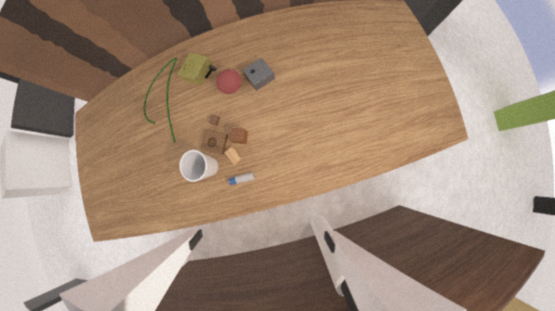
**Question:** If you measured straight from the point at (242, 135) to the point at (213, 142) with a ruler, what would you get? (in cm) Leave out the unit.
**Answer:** 10

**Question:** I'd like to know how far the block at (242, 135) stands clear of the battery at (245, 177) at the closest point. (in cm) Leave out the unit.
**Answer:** 7

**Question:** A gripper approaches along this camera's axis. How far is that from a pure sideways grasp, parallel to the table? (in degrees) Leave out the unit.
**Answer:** 85

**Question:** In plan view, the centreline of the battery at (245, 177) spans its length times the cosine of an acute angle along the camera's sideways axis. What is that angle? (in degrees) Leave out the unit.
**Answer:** 14

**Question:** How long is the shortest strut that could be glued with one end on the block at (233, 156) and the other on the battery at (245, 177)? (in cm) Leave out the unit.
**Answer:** 3

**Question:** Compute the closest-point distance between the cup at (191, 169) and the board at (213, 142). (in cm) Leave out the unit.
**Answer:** 1

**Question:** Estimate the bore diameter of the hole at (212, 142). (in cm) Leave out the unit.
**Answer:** 3

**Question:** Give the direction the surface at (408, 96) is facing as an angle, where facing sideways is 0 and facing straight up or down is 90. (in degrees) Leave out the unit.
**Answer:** 90

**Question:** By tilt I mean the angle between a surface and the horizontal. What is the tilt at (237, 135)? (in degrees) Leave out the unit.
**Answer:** 0

